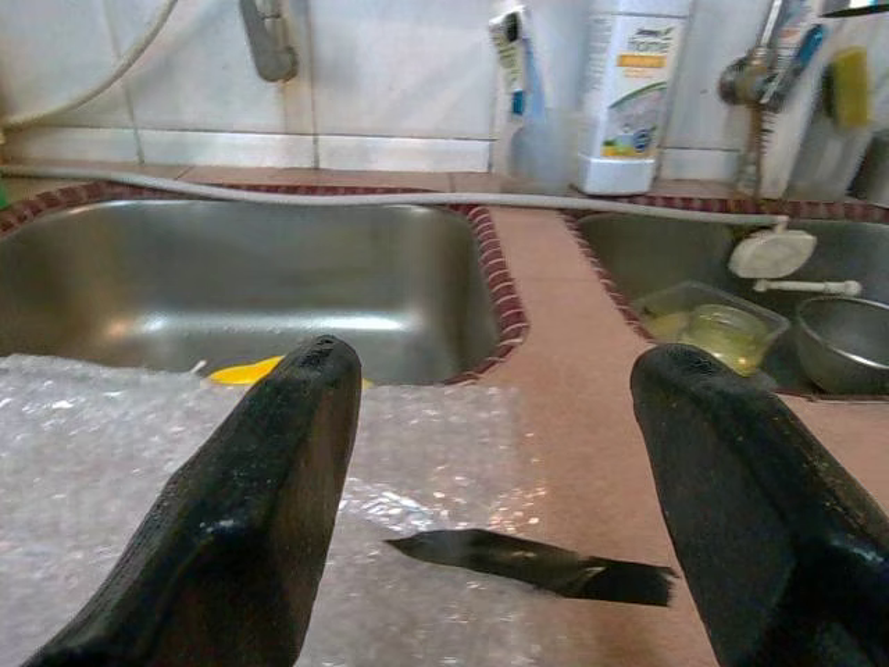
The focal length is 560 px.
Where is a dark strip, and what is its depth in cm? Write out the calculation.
Location: (535, 563)
Edges: (526, 582), (535, 541)
Size in pixels = √((535 − 526)² + (582 − 541)²) = 42 px
Actual size ≈ 1.5 cm
Depth = focal length × actual size / size in pixels = 560 × 1.5 / 42 = 20.0 cm
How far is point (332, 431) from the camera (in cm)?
8.3
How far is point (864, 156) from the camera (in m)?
0.587
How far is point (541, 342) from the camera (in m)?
0.326
